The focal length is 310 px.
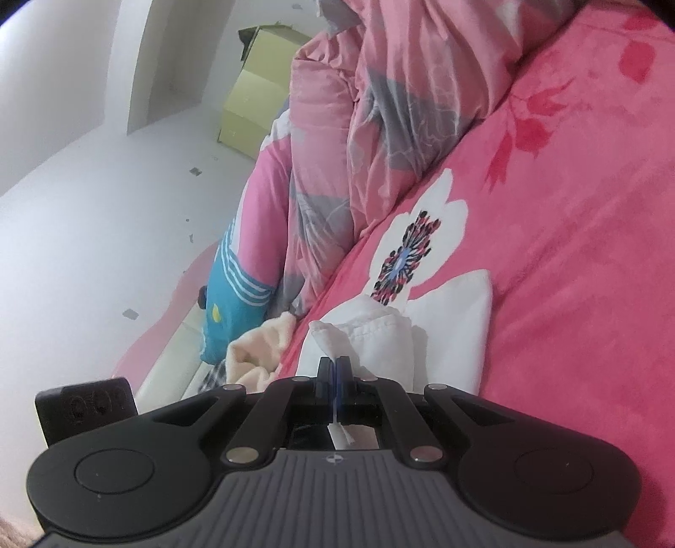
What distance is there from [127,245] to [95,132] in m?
1.295

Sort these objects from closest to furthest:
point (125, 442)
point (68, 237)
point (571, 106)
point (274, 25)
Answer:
point (125, 442) → point (571, 106) → point (68, 237) → point (274, 25)

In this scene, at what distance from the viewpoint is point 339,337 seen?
148mm

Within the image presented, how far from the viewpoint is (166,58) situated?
75.42 inches

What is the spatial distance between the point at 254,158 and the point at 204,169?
0.437m

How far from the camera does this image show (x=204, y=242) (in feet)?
5.783

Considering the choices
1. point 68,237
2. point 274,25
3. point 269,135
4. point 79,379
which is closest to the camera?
point 269,135

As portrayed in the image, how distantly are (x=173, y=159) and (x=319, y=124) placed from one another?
6.410 feet

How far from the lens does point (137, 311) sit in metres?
1.368

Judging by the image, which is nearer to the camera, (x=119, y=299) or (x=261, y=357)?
(x=261, y=357)

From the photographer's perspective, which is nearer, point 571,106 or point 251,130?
point 571,106

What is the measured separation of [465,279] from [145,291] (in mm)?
1667

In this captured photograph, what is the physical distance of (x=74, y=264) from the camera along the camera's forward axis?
4.239ft

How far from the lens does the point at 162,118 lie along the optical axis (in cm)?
215.5

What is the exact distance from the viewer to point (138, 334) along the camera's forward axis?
131.4 cm

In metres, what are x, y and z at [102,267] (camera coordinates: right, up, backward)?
(-1.274, 0.118, -1.378)

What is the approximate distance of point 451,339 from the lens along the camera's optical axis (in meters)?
0.147

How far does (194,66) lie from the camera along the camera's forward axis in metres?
2.126

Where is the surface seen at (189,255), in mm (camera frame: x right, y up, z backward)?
(-838, 192, -1673)

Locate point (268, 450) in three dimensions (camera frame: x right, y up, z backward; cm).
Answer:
(-1.4, -3.3, -5.7)

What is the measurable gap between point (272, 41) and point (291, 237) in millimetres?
1803

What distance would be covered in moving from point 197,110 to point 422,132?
2880 mm
